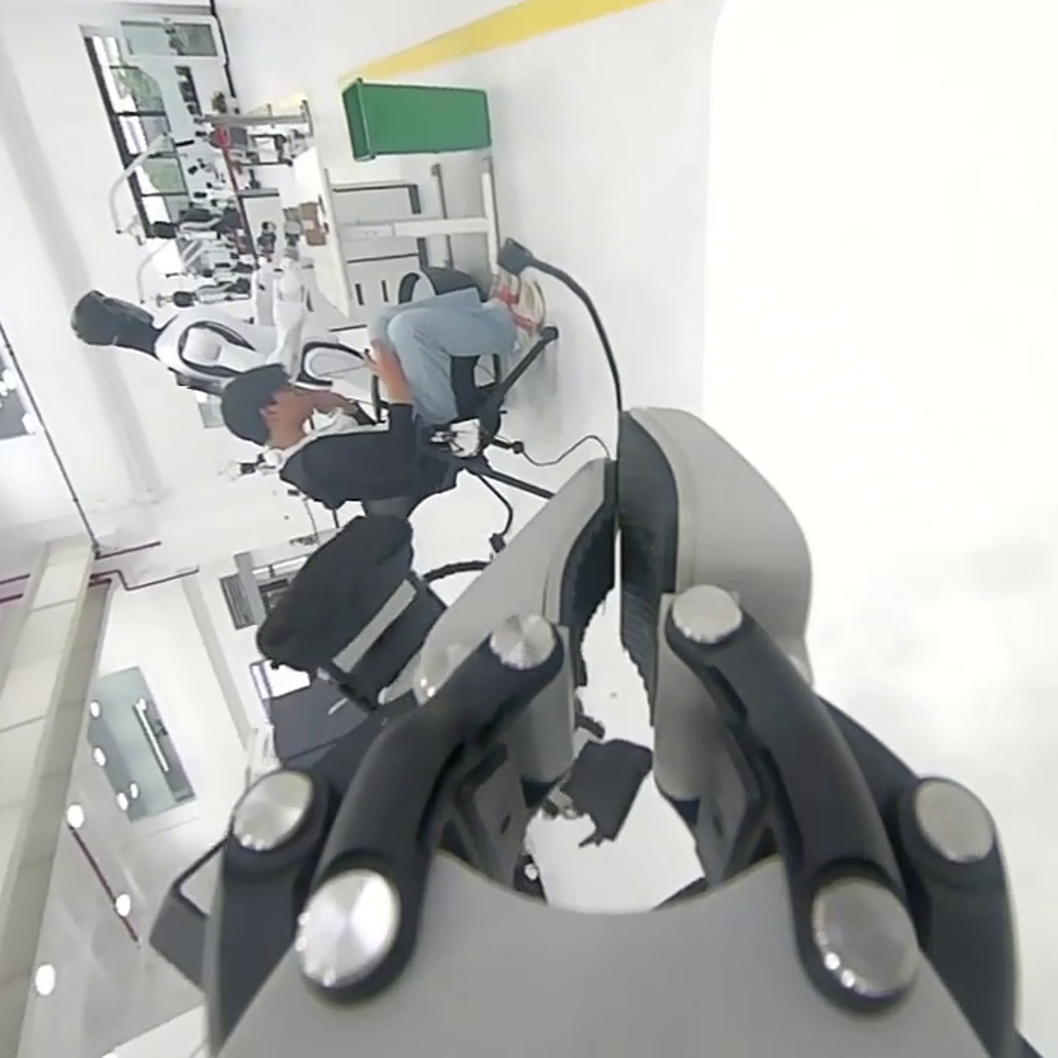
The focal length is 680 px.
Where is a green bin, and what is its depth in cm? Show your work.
Location: (389, 118)
Endpoints: (348, 122), (488, 108)
Apparent size = √((488 - 348)² + (122 - 108)²) = 141 px
Real size ≈ 48.8 cm
Distance from the camera = focal length · real size / apparent size = 680 · 48.8 / 141 = 235.3 cm
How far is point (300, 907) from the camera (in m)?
0.065
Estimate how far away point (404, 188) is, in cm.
341.1
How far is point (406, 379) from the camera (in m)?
2.229
